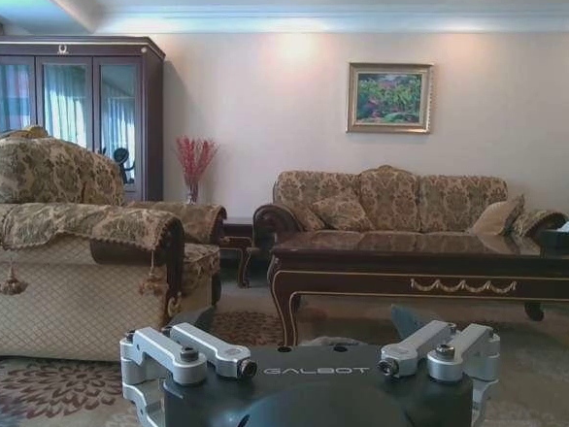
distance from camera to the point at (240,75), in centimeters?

~387.4 centimeters

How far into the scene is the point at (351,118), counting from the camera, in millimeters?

~3839 millimeters

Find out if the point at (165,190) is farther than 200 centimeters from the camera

Yep

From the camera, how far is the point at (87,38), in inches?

~135.8 inches

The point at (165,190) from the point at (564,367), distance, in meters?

~3.475 meters

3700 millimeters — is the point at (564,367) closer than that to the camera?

Yep

